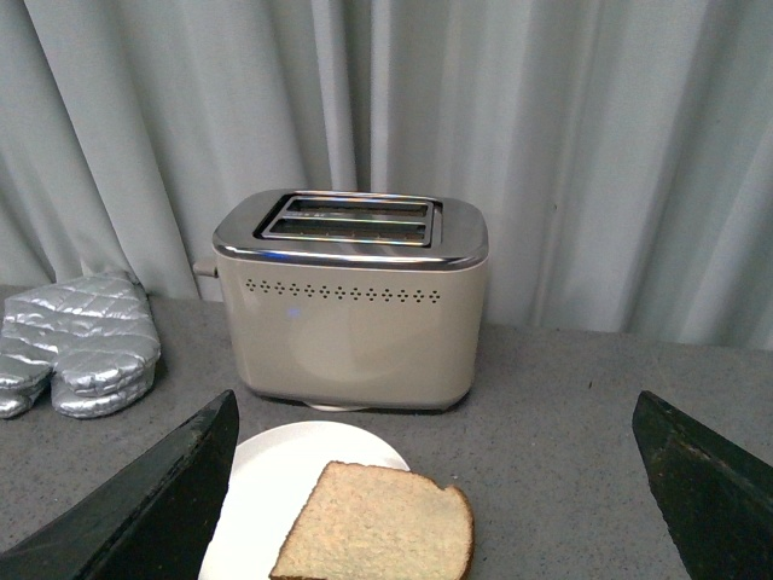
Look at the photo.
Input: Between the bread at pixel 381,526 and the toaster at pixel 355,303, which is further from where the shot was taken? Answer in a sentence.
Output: As for the toaster at pixel 355,303 and the bread at pixel 381,526, the farther away is the toaster.
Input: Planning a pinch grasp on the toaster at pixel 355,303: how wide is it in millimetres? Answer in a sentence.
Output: The real width of the toaster at pixel 355,303 is roughly 236 millimetres.
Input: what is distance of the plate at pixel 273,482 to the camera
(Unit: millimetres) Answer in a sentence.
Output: The plate at pixel 273,482 lies at roughly 420 millimetres from the camera.
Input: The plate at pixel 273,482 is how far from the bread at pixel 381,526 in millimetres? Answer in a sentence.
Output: The segment joining the bread at pixel 381,526 and the plate at pixel 273,482 has a length of 115 millimetres.
